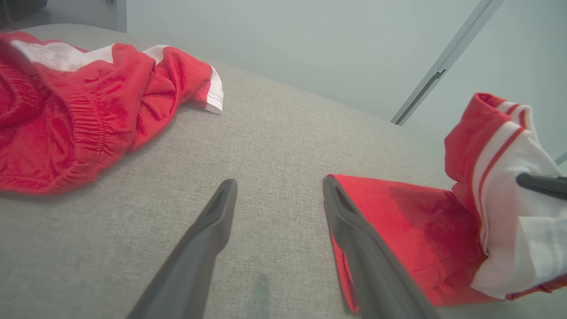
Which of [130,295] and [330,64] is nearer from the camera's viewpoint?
[130,295]

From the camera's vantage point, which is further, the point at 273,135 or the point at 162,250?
the point at 273,135

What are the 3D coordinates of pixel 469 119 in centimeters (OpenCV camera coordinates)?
(15.5, -2.9, 17.7)

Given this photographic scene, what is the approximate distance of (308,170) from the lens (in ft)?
0.796

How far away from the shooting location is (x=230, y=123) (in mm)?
253

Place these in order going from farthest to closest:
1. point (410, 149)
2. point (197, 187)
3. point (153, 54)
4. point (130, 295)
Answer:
1. point (410, 149)
2. point (153, 54)
3. point (197, 187)
4. point (130, 295)

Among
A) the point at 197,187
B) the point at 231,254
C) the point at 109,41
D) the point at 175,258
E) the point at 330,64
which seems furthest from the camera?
the point at 330,64

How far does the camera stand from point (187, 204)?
0.548ft

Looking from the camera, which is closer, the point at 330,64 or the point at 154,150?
the point at 154,150

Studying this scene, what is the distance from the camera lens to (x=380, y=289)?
0.057m

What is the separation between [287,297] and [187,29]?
714 mm

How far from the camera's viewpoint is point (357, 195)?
0.232m

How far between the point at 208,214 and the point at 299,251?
0.377 feet

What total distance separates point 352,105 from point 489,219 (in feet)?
2.315

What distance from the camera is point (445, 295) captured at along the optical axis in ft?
0.605

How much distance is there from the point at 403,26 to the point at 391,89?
21.0 centimetres

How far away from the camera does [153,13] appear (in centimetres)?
58.9

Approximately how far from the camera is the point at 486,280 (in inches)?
6.66

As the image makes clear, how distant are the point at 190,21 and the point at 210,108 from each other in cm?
51.5

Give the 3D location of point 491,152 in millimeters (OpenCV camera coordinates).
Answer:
(157, -1, 159)

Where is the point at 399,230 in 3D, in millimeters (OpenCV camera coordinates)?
(110, 71, 203)

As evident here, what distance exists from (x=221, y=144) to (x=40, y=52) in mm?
153

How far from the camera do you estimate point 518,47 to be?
697mm
